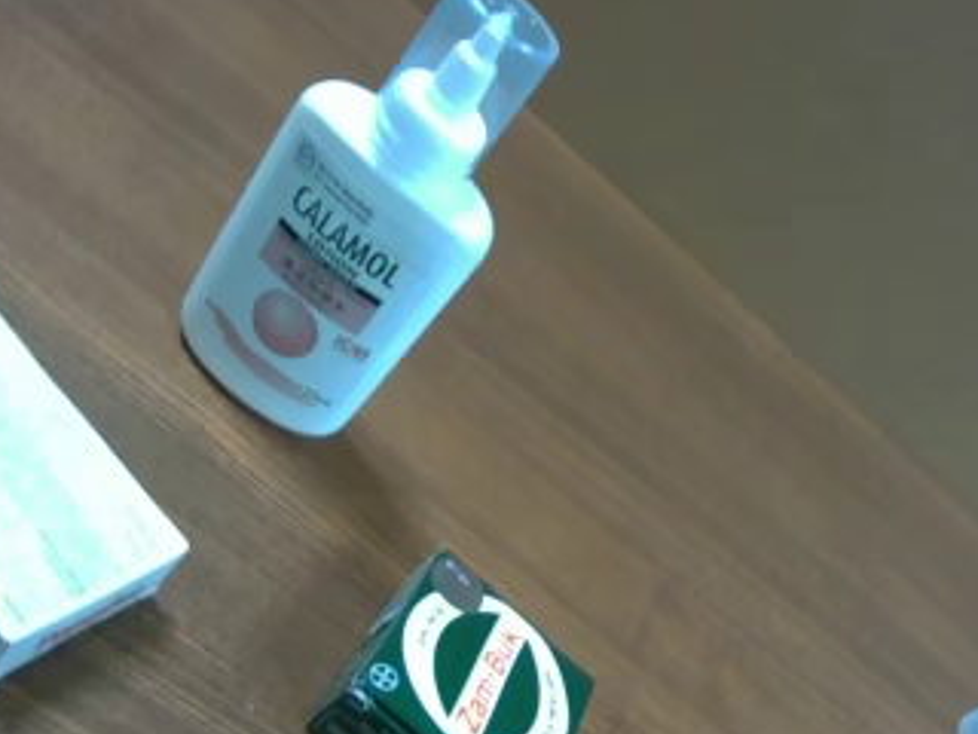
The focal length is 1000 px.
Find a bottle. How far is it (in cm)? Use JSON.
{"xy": [352, 243], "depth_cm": 26.0}
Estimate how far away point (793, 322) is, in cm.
61.1
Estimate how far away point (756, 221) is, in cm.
58.2
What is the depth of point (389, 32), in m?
0.528
